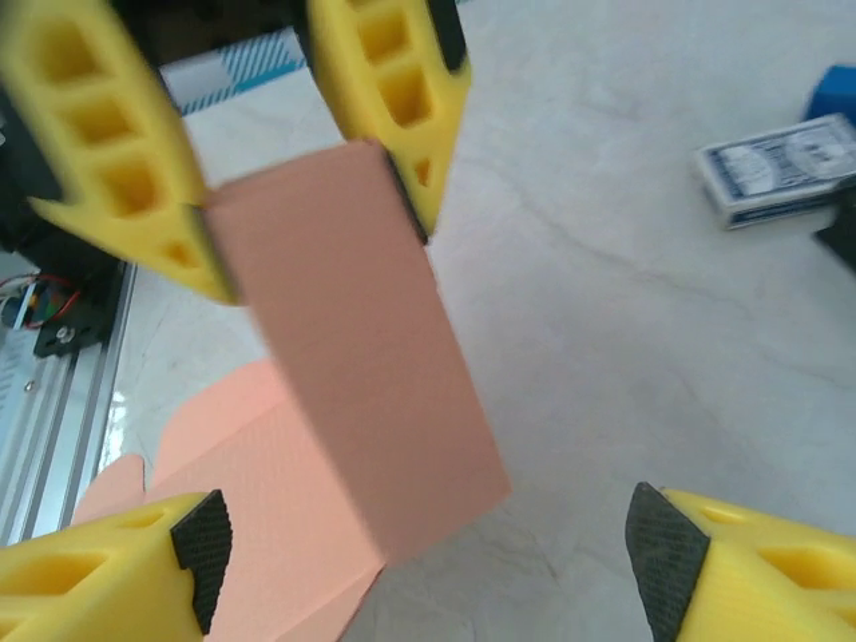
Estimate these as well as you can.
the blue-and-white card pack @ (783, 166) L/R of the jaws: right
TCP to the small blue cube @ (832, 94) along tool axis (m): 0.305
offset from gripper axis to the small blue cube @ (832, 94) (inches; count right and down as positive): 10.5, -2.2
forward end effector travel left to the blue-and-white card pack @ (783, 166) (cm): 27.5
